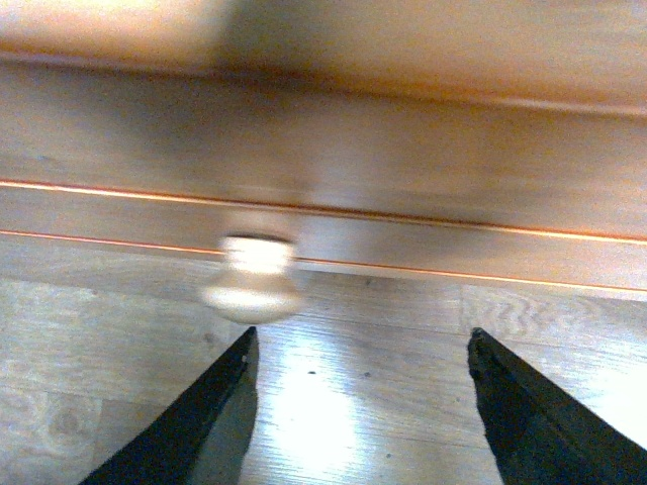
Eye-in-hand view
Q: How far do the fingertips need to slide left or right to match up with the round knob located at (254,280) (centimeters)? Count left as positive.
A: 2.4
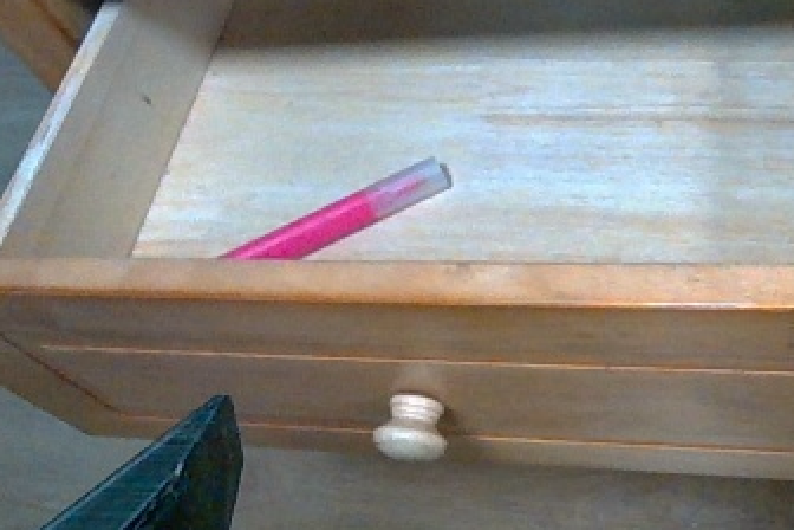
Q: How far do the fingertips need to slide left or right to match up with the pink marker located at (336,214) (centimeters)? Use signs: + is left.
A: 9.4
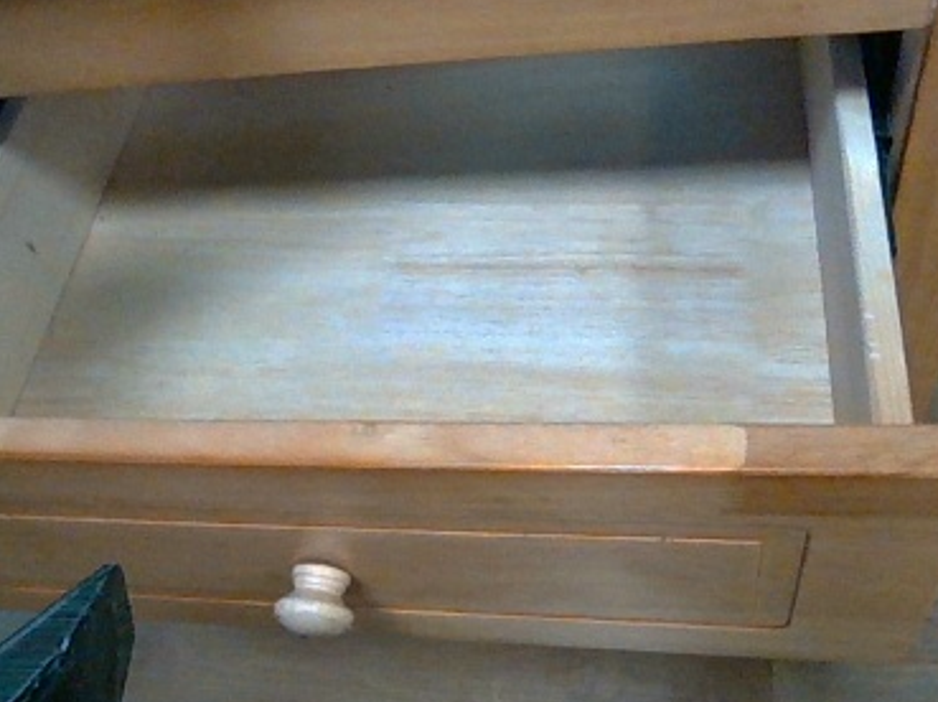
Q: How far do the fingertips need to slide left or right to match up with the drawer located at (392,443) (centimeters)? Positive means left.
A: 2.1
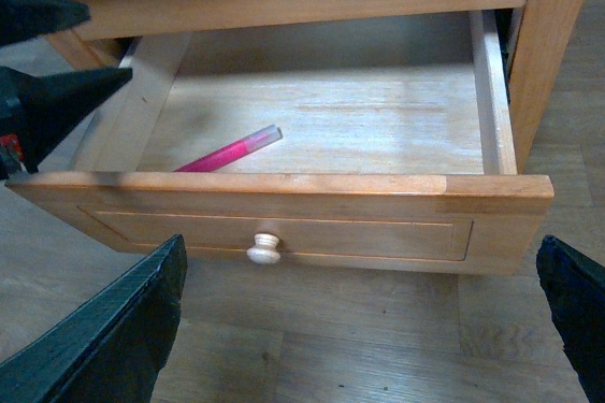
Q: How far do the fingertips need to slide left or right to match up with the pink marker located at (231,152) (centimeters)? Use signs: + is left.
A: 9.2
